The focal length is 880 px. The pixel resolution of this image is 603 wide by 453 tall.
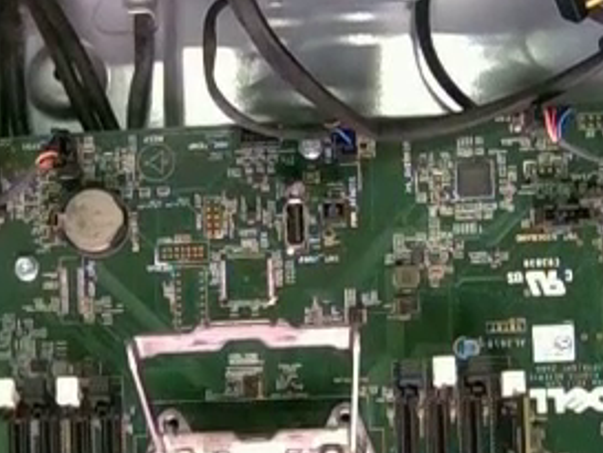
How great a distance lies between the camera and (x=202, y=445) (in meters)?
0.269

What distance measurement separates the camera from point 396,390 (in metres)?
0.274

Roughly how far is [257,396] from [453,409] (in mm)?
62

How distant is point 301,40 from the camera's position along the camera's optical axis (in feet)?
1.013

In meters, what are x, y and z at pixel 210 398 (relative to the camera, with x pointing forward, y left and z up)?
(0.277, 0.029, -0.056)

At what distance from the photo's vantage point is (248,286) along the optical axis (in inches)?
11.13

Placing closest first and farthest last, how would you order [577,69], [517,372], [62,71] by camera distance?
[517,372] < [577,69] < [62,71]

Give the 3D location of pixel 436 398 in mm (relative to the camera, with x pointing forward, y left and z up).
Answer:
(272, -42, -54)

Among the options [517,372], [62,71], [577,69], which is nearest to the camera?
[517,372]

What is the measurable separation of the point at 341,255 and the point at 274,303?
0.026 meters

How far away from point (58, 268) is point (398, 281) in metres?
0.111

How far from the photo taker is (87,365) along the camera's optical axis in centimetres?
27.9

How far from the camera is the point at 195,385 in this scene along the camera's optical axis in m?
0.278

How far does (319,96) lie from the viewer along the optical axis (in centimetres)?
24.7

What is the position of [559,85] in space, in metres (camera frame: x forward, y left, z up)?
(0.282, -0.079, 0.043)

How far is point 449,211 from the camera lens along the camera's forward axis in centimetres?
28.6

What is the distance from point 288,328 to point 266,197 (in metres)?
0.072

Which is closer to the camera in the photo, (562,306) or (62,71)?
(562,306)

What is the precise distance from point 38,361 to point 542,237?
167mm

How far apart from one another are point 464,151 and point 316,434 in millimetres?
102

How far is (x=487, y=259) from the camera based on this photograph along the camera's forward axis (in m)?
0.284

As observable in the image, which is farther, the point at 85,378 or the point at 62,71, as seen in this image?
the point at 62,71

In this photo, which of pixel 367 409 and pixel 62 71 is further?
pixel 62 71
